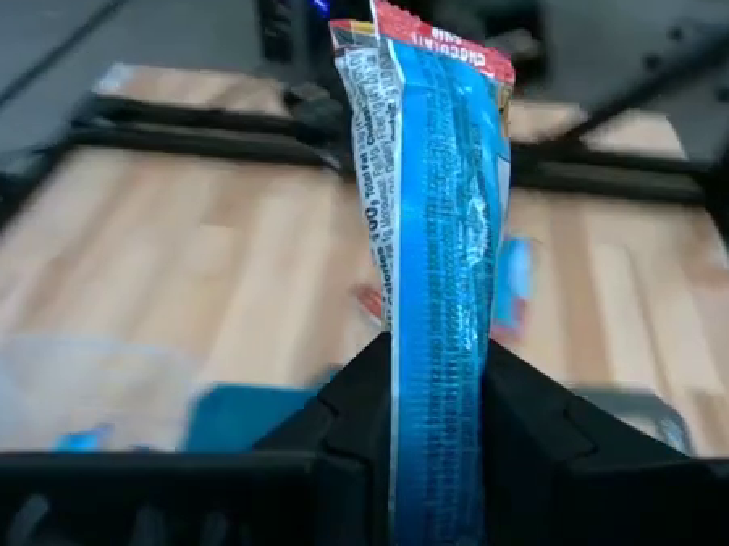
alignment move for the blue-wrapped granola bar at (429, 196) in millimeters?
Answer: 3 to the left / 36 up
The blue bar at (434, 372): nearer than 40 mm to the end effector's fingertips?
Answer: Yes
